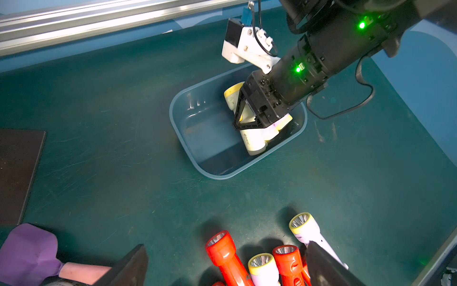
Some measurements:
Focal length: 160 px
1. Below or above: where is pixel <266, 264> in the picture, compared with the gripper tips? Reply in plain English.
Pixel <266, 264> appears below the gripper tips in the picture.
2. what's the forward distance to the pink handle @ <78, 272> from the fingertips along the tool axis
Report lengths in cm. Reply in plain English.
Looks like 6.2 cm.
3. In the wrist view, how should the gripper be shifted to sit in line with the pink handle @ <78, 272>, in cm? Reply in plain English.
20.1 cm to the left and 14.6 cm down should do it.
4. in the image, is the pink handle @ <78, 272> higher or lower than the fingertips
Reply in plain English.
In the image, the pink handle @ <78, 272> appears lower than the fingertips.
